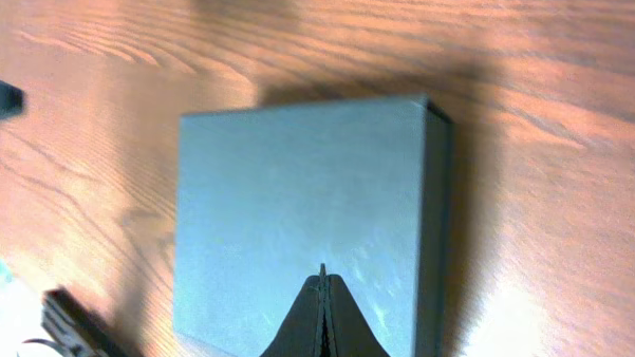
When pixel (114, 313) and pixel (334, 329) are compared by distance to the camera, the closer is pixel (334, 329).
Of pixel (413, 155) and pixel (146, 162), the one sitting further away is pixel (146, 162).
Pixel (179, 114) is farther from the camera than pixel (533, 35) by 7.5in.
